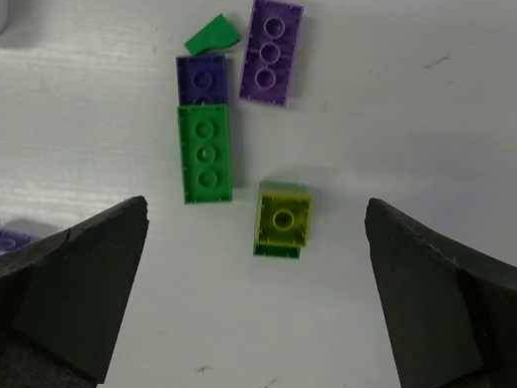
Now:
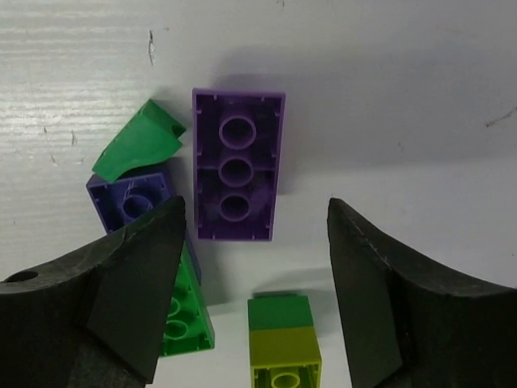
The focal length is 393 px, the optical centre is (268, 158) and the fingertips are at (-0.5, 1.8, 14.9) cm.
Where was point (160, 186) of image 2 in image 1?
[220, 68]
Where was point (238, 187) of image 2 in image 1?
[269, 64]
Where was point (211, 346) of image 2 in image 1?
[230, 199]
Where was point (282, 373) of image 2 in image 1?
[282, 209]
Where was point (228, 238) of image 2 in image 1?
[258, 100]
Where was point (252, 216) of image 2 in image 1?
[276, 87]
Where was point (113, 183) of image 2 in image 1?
[193, 57]
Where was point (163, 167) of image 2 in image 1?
[223, 58]
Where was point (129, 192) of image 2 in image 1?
[200, 67]
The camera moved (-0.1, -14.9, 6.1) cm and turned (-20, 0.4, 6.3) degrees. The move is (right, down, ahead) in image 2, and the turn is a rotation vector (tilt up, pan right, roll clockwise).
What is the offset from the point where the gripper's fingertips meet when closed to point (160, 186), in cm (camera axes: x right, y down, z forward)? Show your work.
In image 1: (220, 68)
Lens distortion: small
With the camera's turn undone = (220, 68) rotated by (20, -0.4, -6.3) degrees = (190, -89)
Disparity in y = -89 - 186 = -275 px
Pixels from centre = -89 - 158 = -247 px
Depth = (focal length * move down - pixels from centre * move ahead) / disparity = (393 * (-14.9) - (-247) * 6.1) / (-275) = (-5855.7 - (-1506.7)) / (-275) = -4349 / (-275) = 15.8 cm
Right of the camera = (x - centre x) * depth / focal length = (160 - 268) * 15.8 / 393 = -4.3 cm
Down from the camera = (y - centre y) * depth / focal length = (186 - 158) * 15.8 / 393 = 1.1 cm
From the fingertips = (right, down, depth) - fingertips = (-4.3, 1.1, 15.8) - (-0.5, 1.8, 14.9) = (-3.8, -0.7, 0.9) cm
Would closing now pinch that exact spot? maybe
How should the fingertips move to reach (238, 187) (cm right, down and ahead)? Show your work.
In image 1: (269, 64)
Lens distortion: small
With the camera's turn undone = (269, 64) rotated by (20, -0.4, -6.3) degrees = (246, -101)
Disparity in y = -101 - 187 = -288 px
Pixels from centre = -101 - 158 = -259 px
Depth = (focal length * move down - pixels from centre * move ahead) / disparity = (393 * (-14.9) - (-259) * 6.1) / (-288) = (-5855.7 - (-1579.9)) / (-288) = -4275.8 / (-288) = 14.8 cm
Right of the camera = (x - centre x) * depth / focal length = (238 - 268) * 14.8 / 393 = -1.1 cm
Down from the camera = (y - centre y) * depth / focal length = (187 - 158) * 14.8 / 393 = 1.1 cm
From the fingertips = (right, down, depth) - fingertips = (-1.1, 1.1, 14.8) - (-0.5, 1.8, 14.9) = (-0.6, -0.7, -0.1) cm
Would closing now pinch that exact spot? maybe
